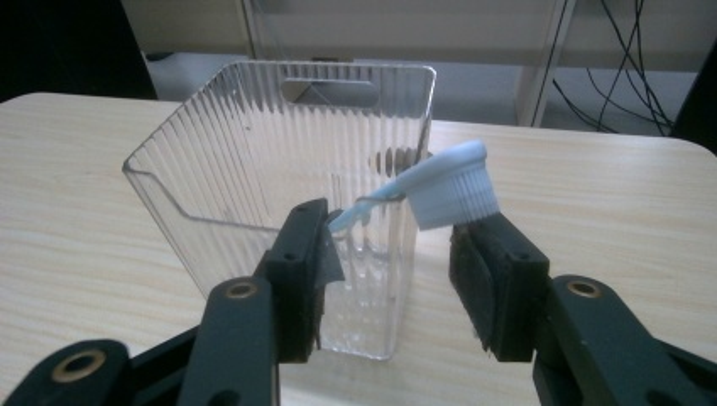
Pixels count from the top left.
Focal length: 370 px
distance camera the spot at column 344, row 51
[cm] 148.9 cm.
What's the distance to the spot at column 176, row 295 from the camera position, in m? 0.221 m.
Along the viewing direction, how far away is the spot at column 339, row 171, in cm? 22.2 cm.
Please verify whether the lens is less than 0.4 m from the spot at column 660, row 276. Yep.
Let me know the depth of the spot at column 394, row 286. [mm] 147 mm.
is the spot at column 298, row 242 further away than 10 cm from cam Nope.
